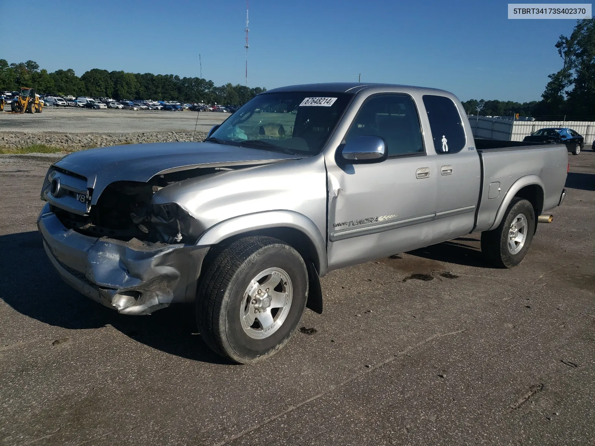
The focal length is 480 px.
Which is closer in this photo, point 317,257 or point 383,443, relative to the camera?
point 383,443

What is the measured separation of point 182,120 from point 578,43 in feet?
173

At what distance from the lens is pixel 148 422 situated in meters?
2.65

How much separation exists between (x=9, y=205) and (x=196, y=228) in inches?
257

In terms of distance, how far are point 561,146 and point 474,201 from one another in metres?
2.13

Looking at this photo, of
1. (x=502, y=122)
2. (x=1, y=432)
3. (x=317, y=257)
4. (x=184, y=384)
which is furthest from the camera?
(x=502, y=122)

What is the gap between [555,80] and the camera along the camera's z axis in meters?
63.9

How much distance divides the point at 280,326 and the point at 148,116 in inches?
2451

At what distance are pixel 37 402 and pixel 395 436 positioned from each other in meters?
2.07

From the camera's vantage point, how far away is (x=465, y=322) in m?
4.16

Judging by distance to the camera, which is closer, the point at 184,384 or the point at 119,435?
the point at 119,435

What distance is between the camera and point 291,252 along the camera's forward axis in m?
3.30

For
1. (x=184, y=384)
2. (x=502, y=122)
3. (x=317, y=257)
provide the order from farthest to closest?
(x=502, y=122) > (x=317, y=257) > (x=184, y=384)

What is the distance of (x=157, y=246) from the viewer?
293 cm

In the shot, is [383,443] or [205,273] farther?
[205,273]

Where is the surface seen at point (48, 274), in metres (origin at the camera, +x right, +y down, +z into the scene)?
(-2.51, 0.51, 4.79)

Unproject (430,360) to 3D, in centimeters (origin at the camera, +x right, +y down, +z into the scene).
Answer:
(97, 100, 346)

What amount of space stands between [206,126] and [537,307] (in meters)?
37.5

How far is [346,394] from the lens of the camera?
2986 millimetres

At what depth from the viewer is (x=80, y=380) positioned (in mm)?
3018

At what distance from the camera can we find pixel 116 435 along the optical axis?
2.54m

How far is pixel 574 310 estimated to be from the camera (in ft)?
14.9

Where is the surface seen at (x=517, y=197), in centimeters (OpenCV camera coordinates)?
(260, -30, 561)
